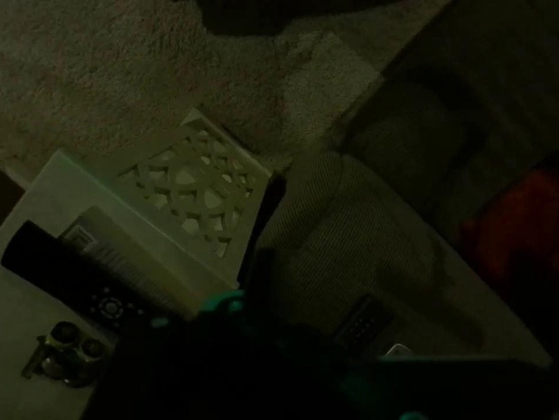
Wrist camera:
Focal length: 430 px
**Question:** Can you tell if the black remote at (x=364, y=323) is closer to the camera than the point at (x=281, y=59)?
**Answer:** yes

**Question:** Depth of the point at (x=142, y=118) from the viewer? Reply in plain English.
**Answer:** The depth of the point at (x=142, y=118) is 124.4 centimetres.

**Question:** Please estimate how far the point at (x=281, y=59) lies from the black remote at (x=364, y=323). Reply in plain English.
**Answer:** The 3D distance between the point at (x=281, y=59) and the black remote at (x=364, y=323) comes to 81.3 centimetres.

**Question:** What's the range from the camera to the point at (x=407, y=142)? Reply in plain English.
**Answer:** Looking through the camera, the point at (x=407, y=142) is about 78.7 centimetres away.

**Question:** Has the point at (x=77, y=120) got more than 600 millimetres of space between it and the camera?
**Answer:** yes

